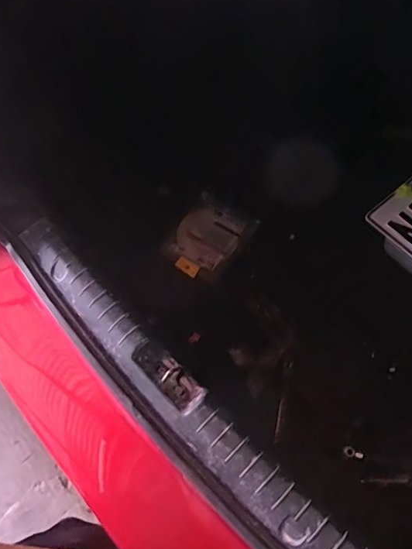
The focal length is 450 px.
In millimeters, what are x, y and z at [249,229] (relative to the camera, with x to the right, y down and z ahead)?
(86, -88, 888)

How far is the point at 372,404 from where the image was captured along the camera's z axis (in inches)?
28.05

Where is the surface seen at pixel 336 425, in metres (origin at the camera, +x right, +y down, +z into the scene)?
(0.205, 0.237, 0.703)

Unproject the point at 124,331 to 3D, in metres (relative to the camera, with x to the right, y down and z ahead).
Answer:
(-0.115, 0.081, 0.635)

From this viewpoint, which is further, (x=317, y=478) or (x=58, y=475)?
(x=58, y=475)

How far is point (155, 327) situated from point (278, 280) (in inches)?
9.73

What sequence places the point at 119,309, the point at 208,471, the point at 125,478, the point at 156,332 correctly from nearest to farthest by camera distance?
the point at 208,471 < the point at 119,309 < the point at 156,332 < the point at 125,478

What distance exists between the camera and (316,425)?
2.327 feet

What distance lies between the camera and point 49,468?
49.41 inches

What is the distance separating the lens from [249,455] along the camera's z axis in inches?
21.53

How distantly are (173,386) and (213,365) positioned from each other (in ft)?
0.552

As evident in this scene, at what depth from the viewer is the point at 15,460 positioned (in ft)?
4.175

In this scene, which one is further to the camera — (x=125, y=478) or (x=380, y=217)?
(x=125, y=478)

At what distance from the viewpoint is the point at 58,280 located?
0.694 m

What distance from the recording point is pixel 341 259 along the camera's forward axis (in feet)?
2.824

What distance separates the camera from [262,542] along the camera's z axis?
1.681 ft

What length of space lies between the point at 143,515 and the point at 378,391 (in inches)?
21.46

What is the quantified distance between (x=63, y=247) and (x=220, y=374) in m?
0.332

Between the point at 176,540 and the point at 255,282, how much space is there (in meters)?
0.546

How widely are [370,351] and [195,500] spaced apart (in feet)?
1.531

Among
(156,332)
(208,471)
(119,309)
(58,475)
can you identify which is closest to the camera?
(208,471)

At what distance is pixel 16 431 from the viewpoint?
1.297 metres
